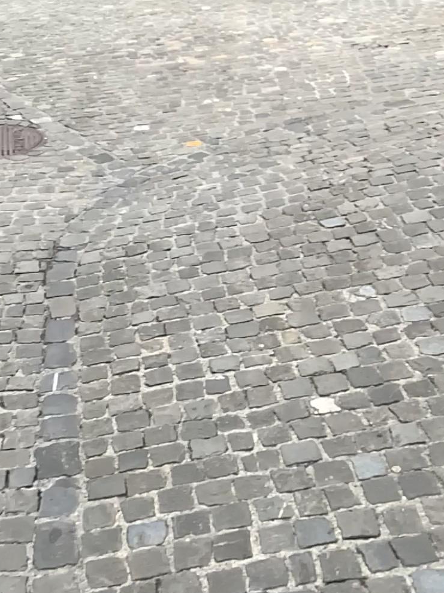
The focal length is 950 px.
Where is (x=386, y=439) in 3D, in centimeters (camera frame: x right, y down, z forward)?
(43, 38, 253)

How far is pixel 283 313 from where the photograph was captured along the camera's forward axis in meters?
3.20

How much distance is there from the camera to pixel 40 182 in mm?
4630

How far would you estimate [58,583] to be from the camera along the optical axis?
2.17m

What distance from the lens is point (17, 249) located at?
154 inches

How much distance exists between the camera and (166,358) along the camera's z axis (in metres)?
3.04

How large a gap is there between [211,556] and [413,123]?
10.0 ft

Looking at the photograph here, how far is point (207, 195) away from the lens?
4251 mm

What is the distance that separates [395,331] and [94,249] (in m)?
1.39

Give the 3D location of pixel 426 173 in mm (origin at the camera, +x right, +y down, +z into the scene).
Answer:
(879, -528, 4116)

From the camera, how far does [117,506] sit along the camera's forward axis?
2403 millimetres

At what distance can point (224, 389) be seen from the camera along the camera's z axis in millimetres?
2842

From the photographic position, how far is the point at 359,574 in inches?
82.8

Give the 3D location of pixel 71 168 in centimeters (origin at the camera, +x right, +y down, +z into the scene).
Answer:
(-75, -64, 478)
